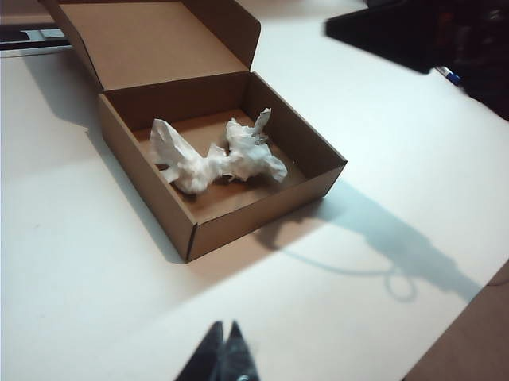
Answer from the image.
The gripper tips — how far from the paper box near (262, 202)?
A) 9.8 inches B) 15.5 inches
=> A) 9.8 inches
